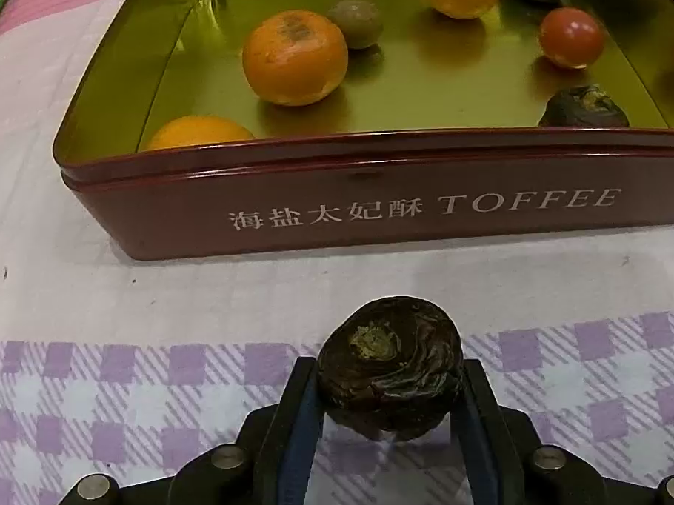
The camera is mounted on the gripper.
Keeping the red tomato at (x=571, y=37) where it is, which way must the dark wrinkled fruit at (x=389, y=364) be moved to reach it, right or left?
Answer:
Right.
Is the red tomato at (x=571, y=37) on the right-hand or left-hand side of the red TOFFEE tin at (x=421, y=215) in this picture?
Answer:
Right.
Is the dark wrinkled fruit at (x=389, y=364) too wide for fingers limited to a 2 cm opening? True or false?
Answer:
True.
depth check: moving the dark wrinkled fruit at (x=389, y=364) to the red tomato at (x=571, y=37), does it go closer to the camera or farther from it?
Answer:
Farther.
